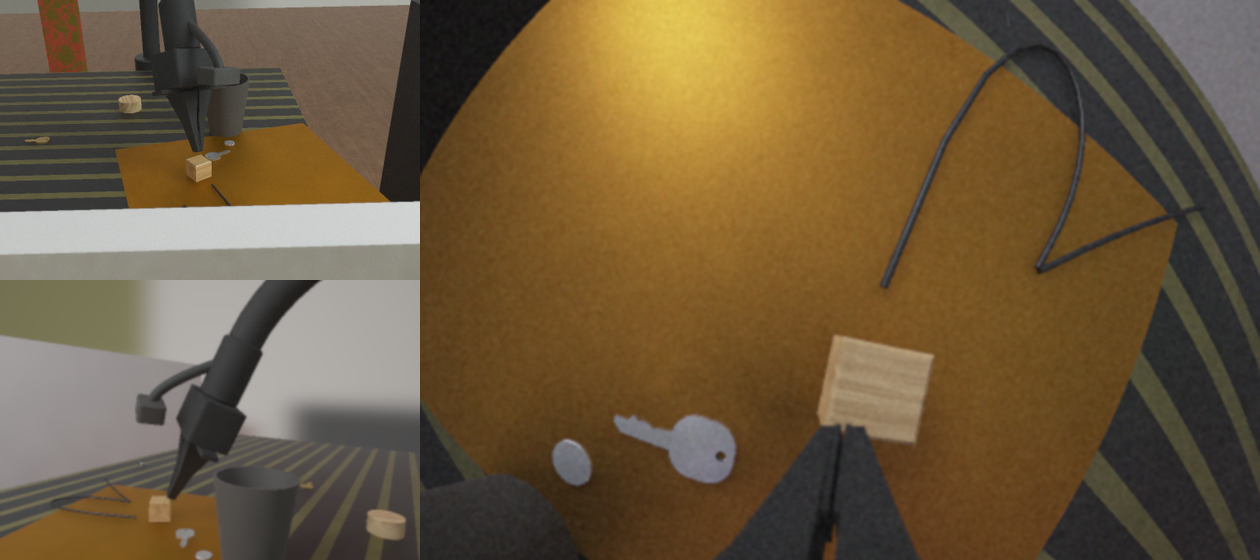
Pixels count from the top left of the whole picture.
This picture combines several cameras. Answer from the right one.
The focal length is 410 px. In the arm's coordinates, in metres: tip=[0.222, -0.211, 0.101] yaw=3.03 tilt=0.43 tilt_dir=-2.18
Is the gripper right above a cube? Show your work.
Cube: at (876, 388)
Where the gripper would land: (841, 433)
Error right in the image ≈ 0.010 m
Error up in the image ≈ 0.013 m
Image right, in the arm's axes = (cos(yaw), sin(yaw)) = (cos(3.03), sin(3.03)) = (-0.994, 0.111)
Image up, in the arm's axes = (-sin(yaw), cos(yaw)) = (-0.111, -0.994)
Move = error right × image right + error up × image up = 0.010 × (-0.994, 0.111) + 0.013 × (-0.111, -0.994) = (-0.011, -0.012) m
New position = tip + move = (0.222, -0.211) + (-0.011, -0.012) = (0.211, -0.223) m
Length of the move = √((-0.011)² + (-0.012)²) = 0.016 m
Lined up (within 0.02 m)? 0.016 < 0.02, so yes
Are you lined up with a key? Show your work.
Key: at (688, 443)
Where the gripper would land: (841, 433)
Error right in the image ≈ -0.051 m
Error up in the image ≈ -0.012 m
Image right, in the arm's axes = (cos(yaw), sin(yaw)) = (cos(3.03), sin(3.03)) = (-0.994, 0.111)
Image up, in the arm's axes = (-sin(yaw), cos(yaw)) = (-0.111, -0.994)
Move = error right × image right + error up × image up = -0.051 × (-0.994, 0.111) + (-0.012) × (-0.111, -0.994) = (0.052, 0.006) m
New position = tip + move = (0.222, -0.211) + (0.052, 0.006) = (0.274, -0.205) m
Length of the move = √(0.052² + 0.006²) = 0.052 m
Lined up (within 0.02 m)? 0.052 ≥ 0.02, so no
